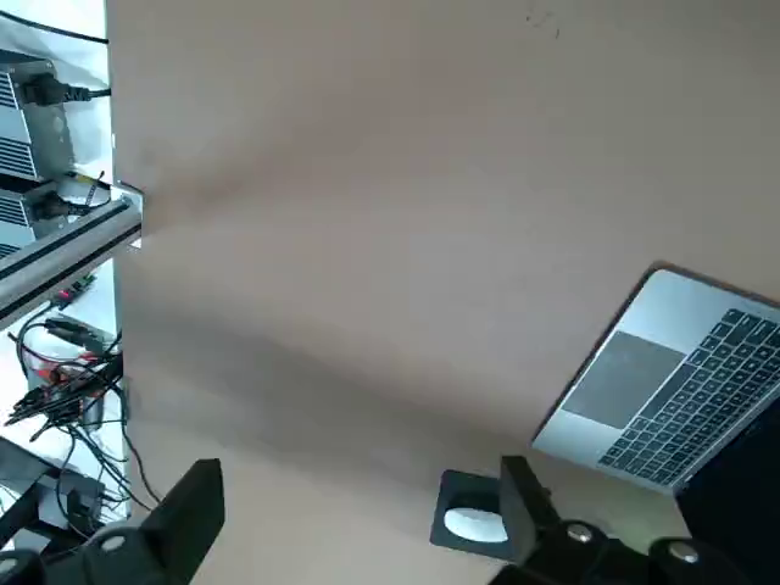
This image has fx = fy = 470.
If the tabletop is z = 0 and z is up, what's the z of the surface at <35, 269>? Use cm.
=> roughly 16.0cm
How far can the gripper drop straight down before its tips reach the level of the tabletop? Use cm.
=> roughly 37.5cm
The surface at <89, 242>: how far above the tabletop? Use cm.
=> roughly 9.2cm
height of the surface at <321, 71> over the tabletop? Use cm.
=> roughly 0.0cm
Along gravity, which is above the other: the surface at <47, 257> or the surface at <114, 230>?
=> the surface at <47, 257>
